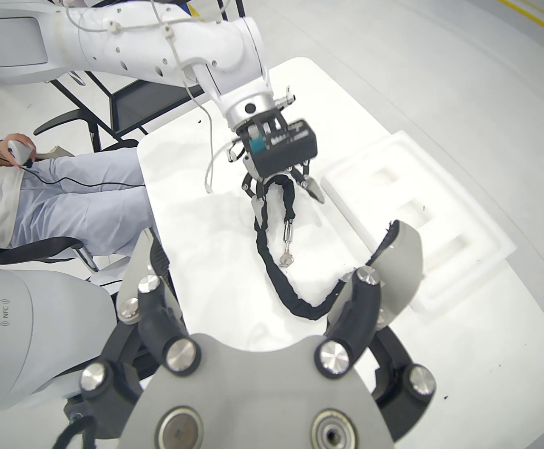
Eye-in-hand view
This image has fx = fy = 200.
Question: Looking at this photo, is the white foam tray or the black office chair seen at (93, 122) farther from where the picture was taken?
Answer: black office chair

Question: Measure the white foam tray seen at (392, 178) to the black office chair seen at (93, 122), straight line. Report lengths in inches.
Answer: 41.1

